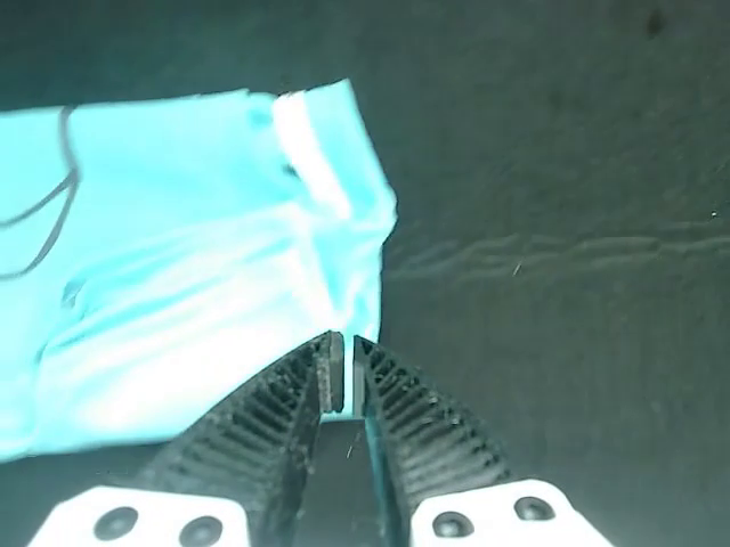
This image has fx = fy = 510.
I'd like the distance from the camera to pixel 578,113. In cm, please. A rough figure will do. 22
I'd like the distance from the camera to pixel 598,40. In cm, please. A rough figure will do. 22
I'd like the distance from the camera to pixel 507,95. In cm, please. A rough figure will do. 22
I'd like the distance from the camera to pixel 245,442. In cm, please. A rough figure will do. 9
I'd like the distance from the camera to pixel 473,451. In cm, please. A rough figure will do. 9
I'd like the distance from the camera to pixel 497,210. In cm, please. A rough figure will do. 22
